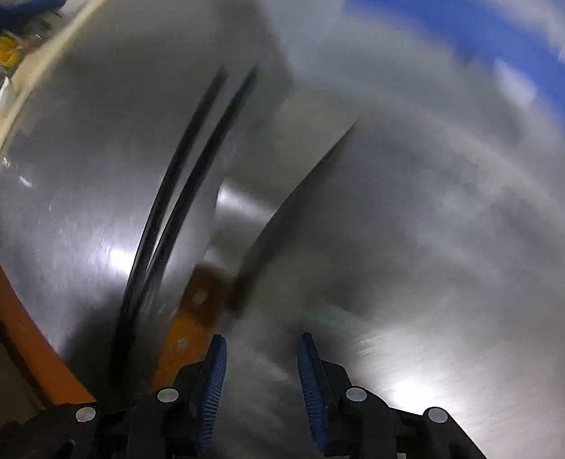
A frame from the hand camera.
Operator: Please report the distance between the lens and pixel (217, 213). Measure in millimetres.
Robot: 158 millimetres
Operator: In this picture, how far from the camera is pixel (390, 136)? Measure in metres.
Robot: 0.145 metres
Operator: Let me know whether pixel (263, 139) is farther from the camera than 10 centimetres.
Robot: yes
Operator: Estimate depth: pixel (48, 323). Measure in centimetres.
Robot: 17.7 centimetres
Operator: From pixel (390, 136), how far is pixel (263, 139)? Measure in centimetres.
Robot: 7.5 centimetres
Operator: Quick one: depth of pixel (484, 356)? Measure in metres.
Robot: 0.112 metres
